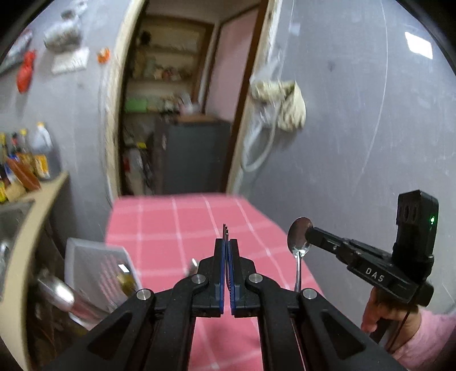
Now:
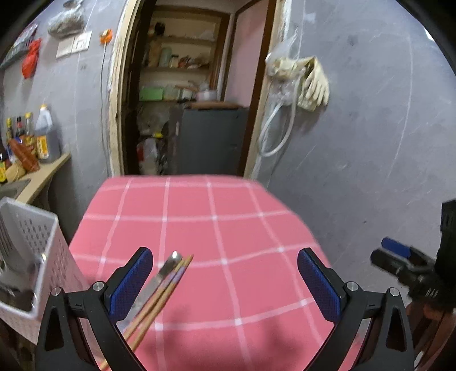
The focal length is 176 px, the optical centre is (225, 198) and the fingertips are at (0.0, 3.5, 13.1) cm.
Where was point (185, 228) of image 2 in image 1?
[196, 242]
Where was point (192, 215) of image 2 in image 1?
[199, 231]
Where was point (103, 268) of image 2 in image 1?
[142, 280]
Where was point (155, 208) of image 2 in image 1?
[169, 227]
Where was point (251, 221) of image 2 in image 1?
[244, 232]
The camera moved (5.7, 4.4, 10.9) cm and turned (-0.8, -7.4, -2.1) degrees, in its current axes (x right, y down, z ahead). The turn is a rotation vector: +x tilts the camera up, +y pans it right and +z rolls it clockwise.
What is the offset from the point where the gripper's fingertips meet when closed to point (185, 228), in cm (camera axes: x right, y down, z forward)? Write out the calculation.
Match in image 1: (196, 242)
Lens distortion: small
Without the rotation = (196, 242) rotated by (0.8, 7.4, 2.1) degrees = (218, 238)
Parallax in x = 218 - 185 = 33 px
Pixels from centre = 218 - 225 = -7 px
Depth = (focal length * move right - pixels from centre * move ahead) / parallax = (176 * 5.7 - (-7) * 10.9) / 33 = (1003.2 - (-76.3)) / 33 = 1079.5 / 33 = 32.7 cm
Right of the camera: about -7.7 cm
Down from the camera: about 5.8 cm
Offset = (right, down, depth) - fingertips = (-7.7, 5.8, 32.7) - (0.0, 3.5, 13.1) = (-7.7, 2.3, 19.6) cm
Would closing now pinch that exact spot? no
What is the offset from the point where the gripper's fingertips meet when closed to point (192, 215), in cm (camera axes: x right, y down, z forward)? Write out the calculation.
Match in image 1: (199, 231)
Lens distortion: small
Without the rotation = (199, 231) rotated by (0.8, 7.4, 2.1) degrees = (221, 228)
Parallax in x = 221 - 192 = 29 px
Pixels from centre = 221 - 225 = -4 px
Depth = (focal length * move right - pixels from centre * move ahead) / parallax = (176 * 5.7 - (-4) * 10.9) / 29 = (1003.2 - (-43.6)) / 29 = 1046.8 / 29 = 36.1 cm
Right of the camera: about -6.9 cm
Down from the camera: about 3.5 cm
Offset = (right, down, depth) - fingertips = (-6.9, 3.5, 36.1) - (0.0, 3.5, 13.1) = (-6.9, 0.0, 23.0) cm
Would closing now pinch that exact spot? no
